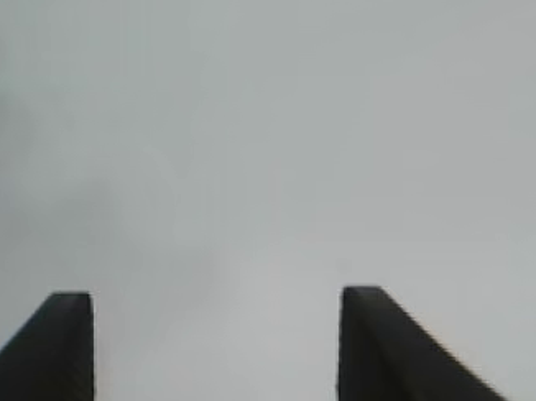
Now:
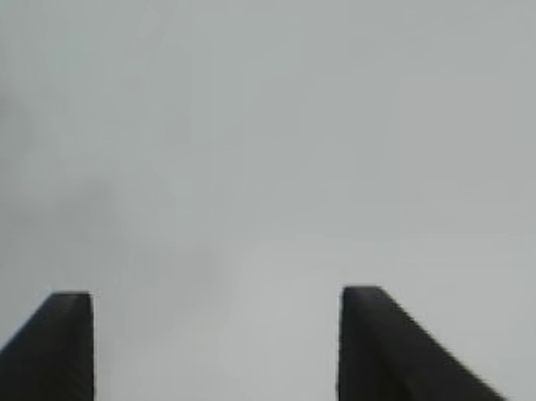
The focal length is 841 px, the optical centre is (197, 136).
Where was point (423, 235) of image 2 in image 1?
[423, 235]
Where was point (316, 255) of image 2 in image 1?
[316, 255]
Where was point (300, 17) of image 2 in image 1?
[299, 17]
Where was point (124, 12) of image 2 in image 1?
[123, 12]
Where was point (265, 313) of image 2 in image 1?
[265, 312]
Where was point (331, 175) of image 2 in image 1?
[331, 174]
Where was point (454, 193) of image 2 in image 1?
[455, 192]
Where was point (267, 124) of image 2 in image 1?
[267, 123]
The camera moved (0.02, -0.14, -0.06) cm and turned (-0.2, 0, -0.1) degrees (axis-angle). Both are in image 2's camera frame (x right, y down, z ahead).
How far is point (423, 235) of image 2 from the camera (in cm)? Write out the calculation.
Same point in image 1: (423, 235)
Lens distortion: small
Without the rotation = (423, 235) rotated by (0.2, 0, 0.1) degrees = (423, 232)
Parallax in y = 232 - 235 = -3 px, too small to triangulate
Estimated depth ≈ 34.2 cm
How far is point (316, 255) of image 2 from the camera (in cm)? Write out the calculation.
Same point in image 1: (316, 255)
Lens distortion: small
Without the rotation = (316, 255) rotated by (0.2, 0, 0.1) degrees = (316, 252)
Parallax in y = 252 - 255 = -3 px, too small to triangulate
Estimated depth ≈ 34.0 cm
